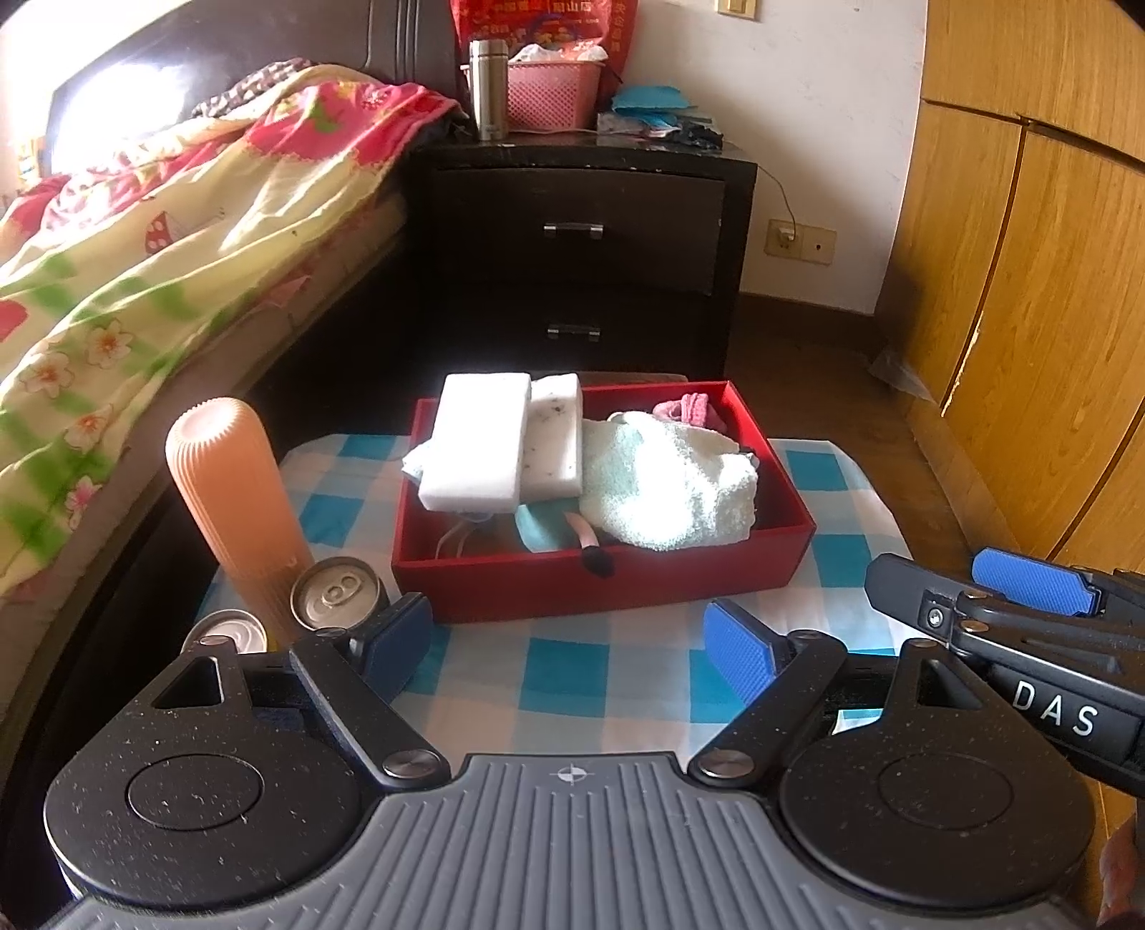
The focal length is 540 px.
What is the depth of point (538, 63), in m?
0.700
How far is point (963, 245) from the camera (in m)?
0.696
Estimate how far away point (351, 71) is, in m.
0.717
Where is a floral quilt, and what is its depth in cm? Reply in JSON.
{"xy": [288, 176], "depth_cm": 56.6}
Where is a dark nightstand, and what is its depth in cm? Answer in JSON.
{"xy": [578, 250], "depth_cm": 76.3}
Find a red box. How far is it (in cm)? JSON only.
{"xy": [514, 586], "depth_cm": 33.2}
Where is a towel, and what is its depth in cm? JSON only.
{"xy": [665, 486], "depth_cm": 30.9}
